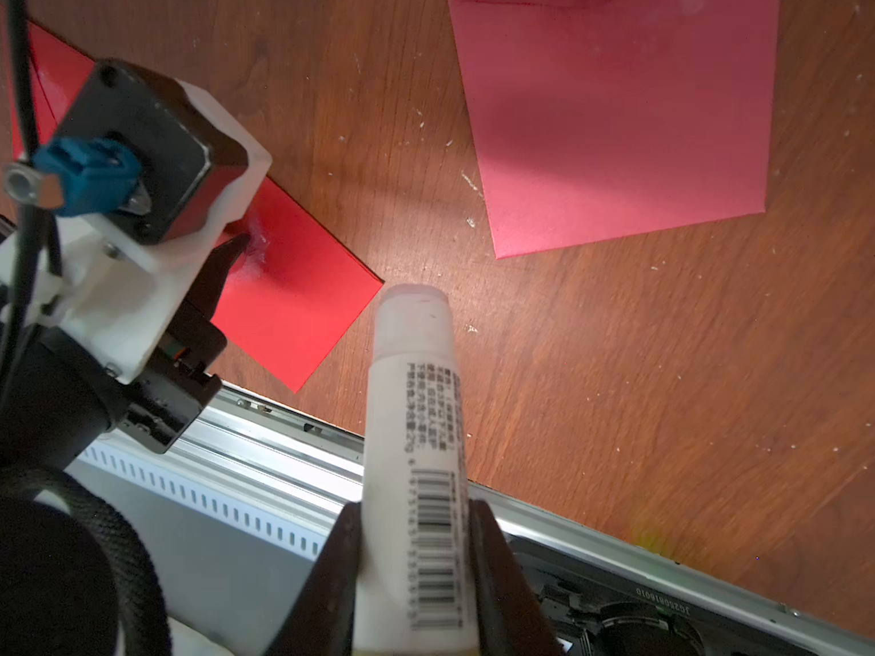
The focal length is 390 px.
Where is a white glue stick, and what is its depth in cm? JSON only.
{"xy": [414, 586], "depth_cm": 7.0}
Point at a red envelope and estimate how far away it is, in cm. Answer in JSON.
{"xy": [619, 68], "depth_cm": 14.7}
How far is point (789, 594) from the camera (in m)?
0.222
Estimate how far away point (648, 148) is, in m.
0.155
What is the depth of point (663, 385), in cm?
19.2
